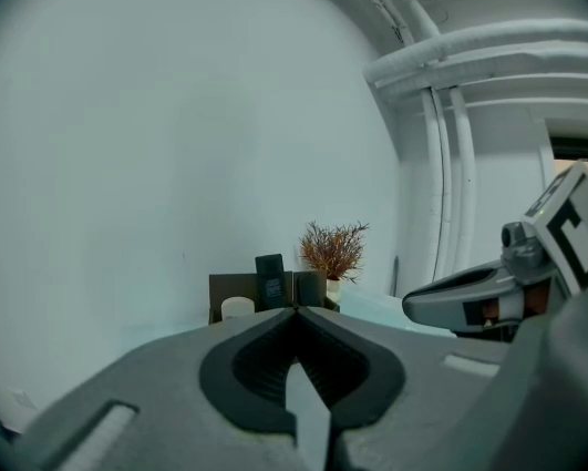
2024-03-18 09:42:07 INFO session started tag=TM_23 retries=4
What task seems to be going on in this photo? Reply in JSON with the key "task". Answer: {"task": "unclear; a gripper is facing a few items set near a white wall, but it isn't holding anything that can be seen"}
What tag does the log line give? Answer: The tag in the log line is TM_23.
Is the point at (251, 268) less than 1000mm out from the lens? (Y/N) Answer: Y
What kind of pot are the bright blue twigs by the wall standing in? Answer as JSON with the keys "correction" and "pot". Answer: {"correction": "the twigs are reddish-brown, not bright blue", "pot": "a small, pale one"}
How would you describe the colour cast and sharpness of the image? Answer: Cool greenish tint, rather soft
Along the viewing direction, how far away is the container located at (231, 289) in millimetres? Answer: about 285mm
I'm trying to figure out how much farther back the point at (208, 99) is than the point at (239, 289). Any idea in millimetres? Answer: about 63mm
